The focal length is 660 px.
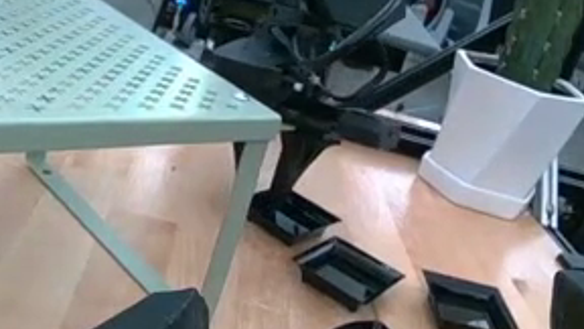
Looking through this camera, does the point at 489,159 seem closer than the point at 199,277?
No

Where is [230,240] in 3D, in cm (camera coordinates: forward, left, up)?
(34.9, 3.2, -4.1)

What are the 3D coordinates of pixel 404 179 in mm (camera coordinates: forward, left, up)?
(710, -123, -17)

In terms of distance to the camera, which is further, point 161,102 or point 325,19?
point 325,19

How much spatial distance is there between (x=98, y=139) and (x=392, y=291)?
28.8 centimetres

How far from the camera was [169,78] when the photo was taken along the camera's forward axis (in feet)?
1.082

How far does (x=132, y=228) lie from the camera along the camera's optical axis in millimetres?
465

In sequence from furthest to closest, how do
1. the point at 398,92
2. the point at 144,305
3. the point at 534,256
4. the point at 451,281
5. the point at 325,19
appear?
the point at 398,92
the point at 534,256
the point at 451,281
the point at 325,19
the point at 144,305

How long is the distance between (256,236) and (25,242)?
166 mm

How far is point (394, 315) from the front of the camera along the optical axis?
45.5 cm

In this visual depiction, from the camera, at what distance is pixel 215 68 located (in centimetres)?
44.8

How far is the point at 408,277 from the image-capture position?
0.511 metres

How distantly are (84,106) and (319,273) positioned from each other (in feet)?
0.816

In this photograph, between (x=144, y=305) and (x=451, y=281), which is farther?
(x=451, y=281)

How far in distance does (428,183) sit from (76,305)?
449 mm

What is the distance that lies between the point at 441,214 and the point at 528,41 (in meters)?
0.198

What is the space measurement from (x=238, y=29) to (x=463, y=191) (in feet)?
0.981

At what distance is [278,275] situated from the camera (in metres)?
0.461

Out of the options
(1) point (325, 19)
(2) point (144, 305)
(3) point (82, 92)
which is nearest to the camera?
(2) point (144, 305)

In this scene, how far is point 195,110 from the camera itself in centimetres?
30.1

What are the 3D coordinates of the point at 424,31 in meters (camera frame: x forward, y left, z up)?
(1.315, -0.267, 0.265)

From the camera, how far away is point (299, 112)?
471 mm

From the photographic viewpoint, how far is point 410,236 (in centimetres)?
58.2
